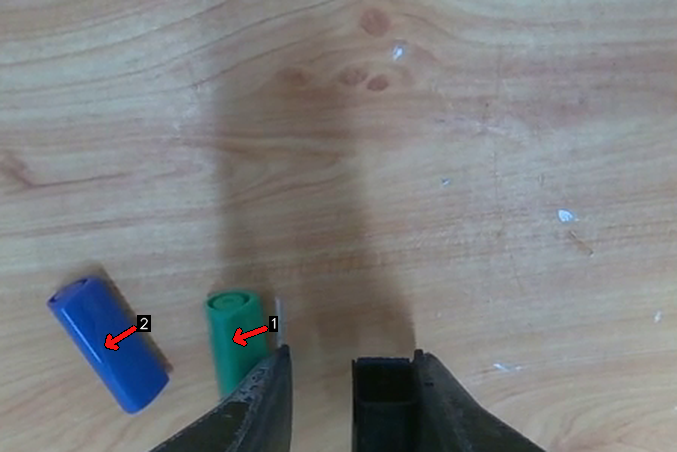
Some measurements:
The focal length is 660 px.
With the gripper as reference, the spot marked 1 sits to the left.
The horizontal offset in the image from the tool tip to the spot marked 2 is 5.3 centimetres to the left.
